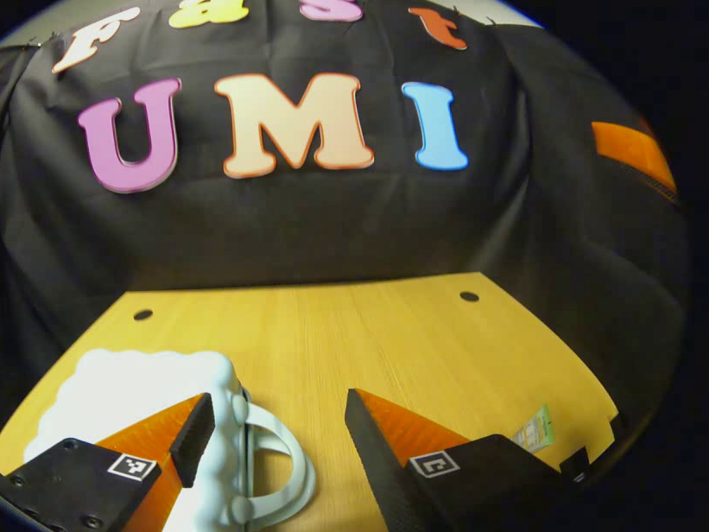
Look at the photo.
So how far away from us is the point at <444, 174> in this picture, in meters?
0.633 meters.
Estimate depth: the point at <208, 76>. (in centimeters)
40.4 centimeters.
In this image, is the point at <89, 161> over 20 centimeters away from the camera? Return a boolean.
True
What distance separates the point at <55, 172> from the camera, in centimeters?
37.5 centimeters.
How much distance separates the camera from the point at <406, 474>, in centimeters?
6.9 centimeters.
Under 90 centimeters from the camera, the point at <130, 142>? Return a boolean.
True
